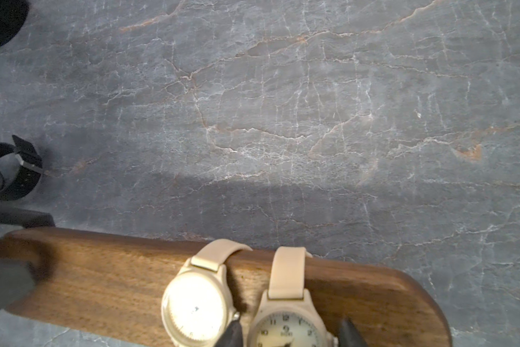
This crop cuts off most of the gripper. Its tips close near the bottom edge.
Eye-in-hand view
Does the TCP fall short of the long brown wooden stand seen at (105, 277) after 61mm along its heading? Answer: No.
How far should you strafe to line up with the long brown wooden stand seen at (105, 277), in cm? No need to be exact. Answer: 10cm to the left.
